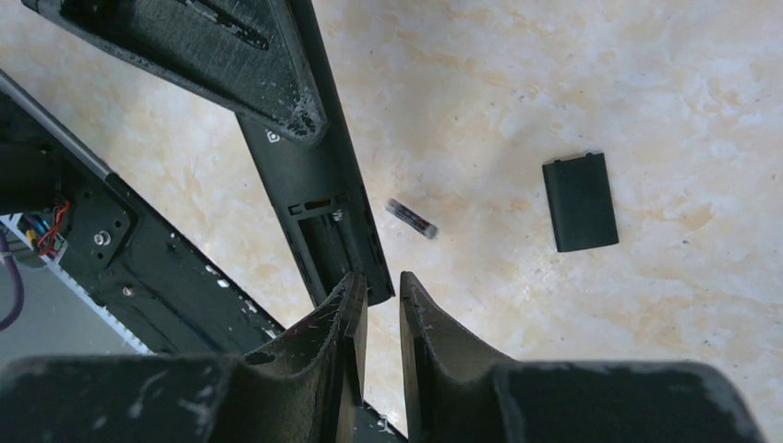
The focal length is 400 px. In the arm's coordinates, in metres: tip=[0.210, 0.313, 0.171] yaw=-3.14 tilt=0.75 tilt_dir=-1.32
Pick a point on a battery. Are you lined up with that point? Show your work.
Battery: pixel (425, 228)
Spot straight below the gripper: (432, 222)
Gap right in the picture ≈ -0.005 m
Gap up in the picture ≈ -0.005 m
Picture right, in the arm's axes = (cos(yaw), sin(yaw)) = (cos(-3.14), sin(-3.14)) = (-1.000, -0.002)
Picture up, in the arm's axes = (-sin(yaw), cos(yaw)) = (0.002, -1.000)
Move = gap right · picture right + gap up · picture up = -0.005 · (-1.000, -0.002) + (-0.005) · (0.002, -1.000) = (0.005, 0.005) m
Target = tip + move = (0.210, 0.313) + (0.005, 0.005) = (0.215, 0.318) m
Length of the move = √(0.005² + 0.005²) = 0.007 m
Lined up (within 0.02 m)? 0.007 < 0.02, so yes
